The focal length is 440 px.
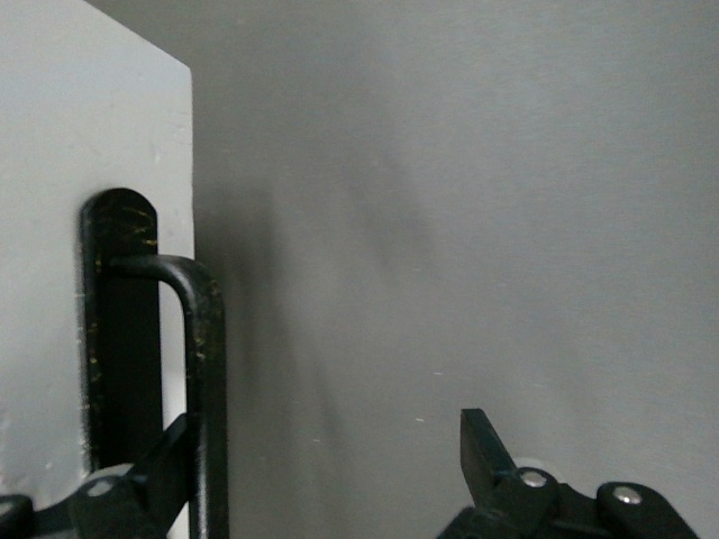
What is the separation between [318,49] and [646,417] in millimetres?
294

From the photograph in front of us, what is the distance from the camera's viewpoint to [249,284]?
300 mm

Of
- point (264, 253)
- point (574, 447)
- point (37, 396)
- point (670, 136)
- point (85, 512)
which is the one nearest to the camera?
point (85, 512)

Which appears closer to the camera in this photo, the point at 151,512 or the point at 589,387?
the point at 151,512

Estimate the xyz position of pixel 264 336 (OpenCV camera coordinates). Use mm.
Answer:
(-68, 43, 300)

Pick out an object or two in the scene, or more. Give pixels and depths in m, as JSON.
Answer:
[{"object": "black bar handle", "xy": [203, 370], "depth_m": 0.129}]

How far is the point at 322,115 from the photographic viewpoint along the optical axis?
27.9 cm

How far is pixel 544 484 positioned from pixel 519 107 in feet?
0.696

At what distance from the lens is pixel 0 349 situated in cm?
12.4

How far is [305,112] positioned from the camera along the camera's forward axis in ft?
0.927

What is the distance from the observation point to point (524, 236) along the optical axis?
0.828 feet

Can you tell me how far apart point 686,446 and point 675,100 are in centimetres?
18.7

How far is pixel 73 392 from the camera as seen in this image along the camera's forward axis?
5.53 inches

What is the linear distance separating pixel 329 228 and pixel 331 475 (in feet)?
0.545

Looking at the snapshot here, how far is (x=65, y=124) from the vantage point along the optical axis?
0.142 metres

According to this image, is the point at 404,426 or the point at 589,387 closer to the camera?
the point at 589,387

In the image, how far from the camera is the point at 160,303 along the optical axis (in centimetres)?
16.8

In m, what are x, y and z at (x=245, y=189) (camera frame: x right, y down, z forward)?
(-0.080, -0.058, 0.297)
